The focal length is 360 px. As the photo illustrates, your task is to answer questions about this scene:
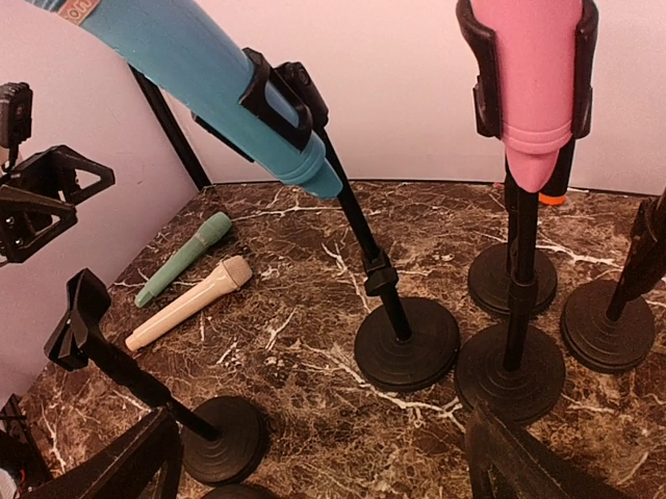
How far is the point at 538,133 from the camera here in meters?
0.100

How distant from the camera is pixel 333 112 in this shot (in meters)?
0.607

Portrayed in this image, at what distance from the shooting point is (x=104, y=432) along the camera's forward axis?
0.394 m

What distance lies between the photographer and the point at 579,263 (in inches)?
14.11

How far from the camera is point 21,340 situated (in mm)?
544

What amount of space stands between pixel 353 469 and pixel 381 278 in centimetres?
18.6

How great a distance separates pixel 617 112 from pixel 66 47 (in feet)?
3.386

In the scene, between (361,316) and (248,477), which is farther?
(361,316)

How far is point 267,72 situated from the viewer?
0.444 feet

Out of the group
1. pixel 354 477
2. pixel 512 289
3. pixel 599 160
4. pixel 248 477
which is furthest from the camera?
pixel 599 160

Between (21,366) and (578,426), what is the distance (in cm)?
92.7

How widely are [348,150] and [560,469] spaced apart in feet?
2.109

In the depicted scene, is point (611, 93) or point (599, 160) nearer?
point (611, 93)

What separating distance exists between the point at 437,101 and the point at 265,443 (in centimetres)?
51.9

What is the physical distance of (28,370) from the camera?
554 mm

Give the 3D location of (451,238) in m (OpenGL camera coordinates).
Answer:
(0.174, 0.016, -0.467)

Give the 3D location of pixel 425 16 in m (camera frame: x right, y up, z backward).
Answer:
(0.142, 0.327, -0.411)

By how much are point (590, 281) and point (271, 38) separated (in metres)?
0.604

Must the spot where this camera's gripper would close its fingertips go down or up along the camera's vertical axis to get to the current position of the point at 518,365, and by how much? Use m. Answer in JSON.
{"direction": "down", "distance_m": 0.052}

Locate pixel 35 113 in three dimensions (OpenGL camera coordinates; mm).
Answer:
(-597, 284, -535)

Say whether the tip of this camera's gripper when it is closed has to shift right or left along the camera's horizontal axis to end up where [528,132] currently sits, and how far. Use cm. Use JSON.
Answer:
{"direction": "right", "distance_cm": 6.8}

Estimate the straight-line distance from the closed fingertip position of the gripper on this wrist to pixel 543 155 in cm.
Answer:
11.9

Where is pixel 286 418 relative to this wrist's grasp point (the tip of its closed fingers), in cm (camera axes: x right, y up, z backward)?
(-4.0, -12.7, -25.7)

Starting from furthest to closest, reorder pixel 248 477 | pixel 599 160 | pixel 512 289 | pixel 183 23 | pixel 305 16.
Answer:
pixel 305 16 > pixel 599 160 > pixel 248 477 > pixel 512 289 > pixel 183 23

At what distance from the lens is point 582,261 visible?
359mm

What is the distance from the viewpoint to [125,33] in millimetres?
91

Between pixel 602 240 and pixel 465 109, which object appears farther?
pixel 465 109
